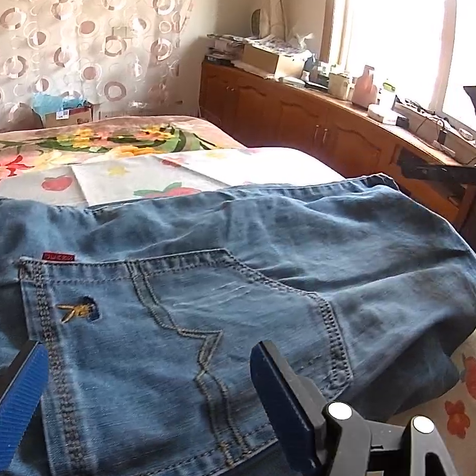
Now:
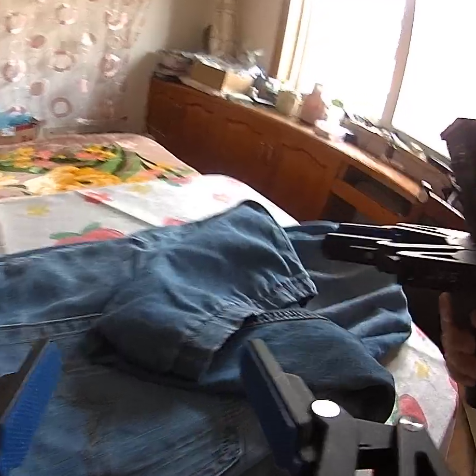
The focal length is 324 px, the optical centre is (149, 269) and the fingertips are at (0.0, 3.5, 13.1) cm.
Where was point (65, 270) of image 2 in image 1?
[159, 217]
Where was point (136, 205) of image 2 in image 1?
[214, 169]
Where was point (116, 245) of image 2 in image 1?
[207, 197]
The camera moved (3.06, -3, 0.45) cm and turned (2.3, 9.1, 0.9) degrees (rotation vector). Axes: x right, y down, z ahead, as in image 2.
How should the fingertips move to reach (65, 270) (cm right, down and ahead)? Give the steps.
Same point in image 1: (159, 217)
Lens distortion: small
Corrected for the turn = (159, 217) rotated by (-2.3, -9.1, -0.9) degrees = (107, 230)
Disparity in x = 107 − 65 = 42 px
Pixels from centre = 107 − 149 = -42 px
Depth = (focal length × move right − pixels from centre × move ahead) / disparity = (324 × 3.06 − (-42) × 0.45) / 42 = (991.44 − (-18.9)) / 42 = 1010.34 / 42 = 24.1 cm
Right of the camera ≈ -6.4 cm
Down from the camera ≈ 0.1 cm
Offset = (right, down, depth) − fingertips = (-6.4, 0.1, 24.1) − (0.0, 3.5, 13.1) = (-6.4, -3.4, 11.0) cm
Is that point where the fingertips would close? no
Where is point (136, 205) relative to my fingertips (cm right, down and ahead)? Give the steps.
Same point in image 1: (214, 169)
Lens distortion: too large to triangulate
Depth by eye ≈ 37.1 cm
Right of the camera = (x − centre x) × depth / focal length = (136 − 149) × 37.1 / 324 = -1.5 cm
Down from the camera = (y − centre y) × depth / focal length = (205 − 269) × 37.1 / 324 = -7.3 cm
Offset = (right, down, depth) − fingertips = (-1.5, -7.3, 37.1) − (0.0, 3.5, 13.1) = (-1.5, -10.8, 24.0) cm
Is that point where the fingertips would close? no
